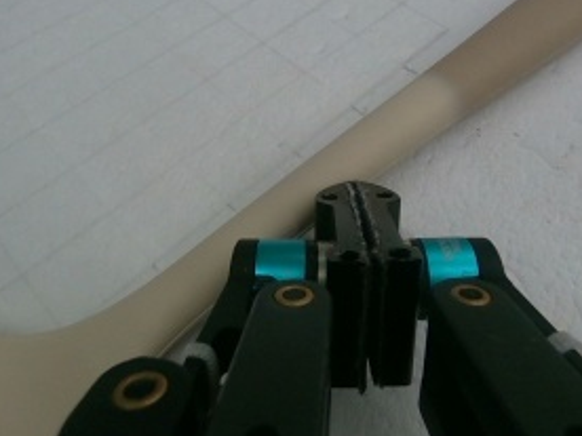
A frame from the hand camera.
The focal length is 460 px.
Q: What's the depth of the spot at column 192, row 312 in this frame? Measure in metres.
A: 0.087 m
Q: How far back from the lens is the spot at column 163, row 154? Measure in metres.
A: 0.128 m
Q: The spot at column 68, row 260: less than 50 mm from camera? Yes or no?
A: no
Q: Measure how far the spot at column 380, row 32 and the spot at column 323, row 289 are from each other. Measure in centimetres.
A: 11.5 cm
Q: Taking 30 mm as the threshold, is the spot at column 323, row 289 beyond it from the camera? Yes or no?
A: yes
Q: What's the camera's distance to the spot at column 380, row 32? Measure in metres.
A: 0.150 m
